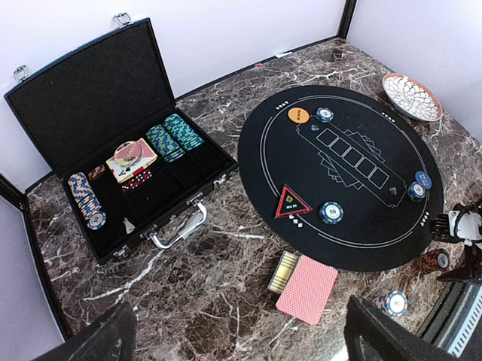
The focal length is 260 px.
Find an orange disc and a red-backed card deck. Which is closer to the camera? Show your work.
Orange disc: at (298, 116), depth: about 56.6 cm
Red-backed card deck: at (303, 298), depth: about 33.3 cm
Compare the depths: 33.3 < 56.6
Closer: red-backed card deck
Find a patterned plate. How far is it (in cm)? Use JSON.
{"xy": [409, 95], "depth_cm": 62.8}
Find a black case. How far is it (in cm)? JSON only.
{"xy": [94, 101], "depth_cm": 41.8}
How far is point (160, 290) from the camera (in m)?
0.371
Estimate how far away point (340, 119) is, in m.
0.567
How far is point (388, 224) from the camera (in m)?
0.425
